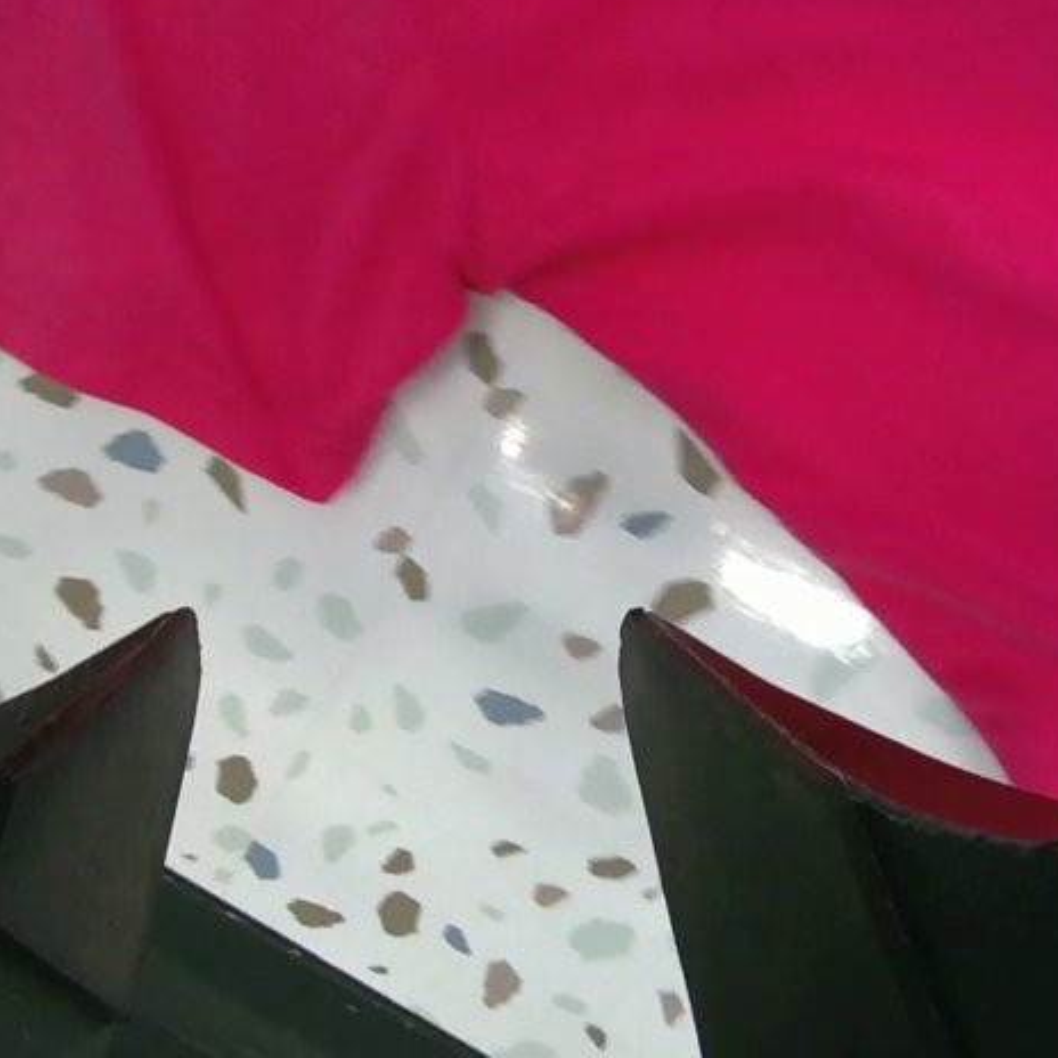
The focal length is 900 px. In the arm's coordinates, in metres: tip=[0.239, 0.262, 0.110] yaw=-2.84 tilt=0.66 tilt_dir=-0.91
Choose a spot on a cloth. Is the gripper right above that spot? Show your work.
Cloth: at (819, 192)
Spot straight below the gripper: (507, 494)
Gap right in the picture ≈ 0.070 m
Gap up in the picture ≈ 0.076 m
Picture right, in the arm's axes = (cos(yaw), sin(yaw)) = (cos(-2.84), sin(-2.84)) = (-0.955, -0.297)
Picture up, in the arm's axes = (-sin(yaw), cos(yaw)) = (0.297, -0.955)
Move = gap right × picture right + gap up × picture up = 0.070 × (-0.955, -0.297) + 0.076 × (0.297, -0.955) = (-0.044, -0.093) m
Goal = tip + move = (0.239, 0.262) + (-0.044, -0.093) = (0.195, 0.169) m
Length of the move = √((-0.044)² + (-0.093)²) = 0.103 m
Lined up (within 0.02 m)? 0.103 ≥ 0.02, so no
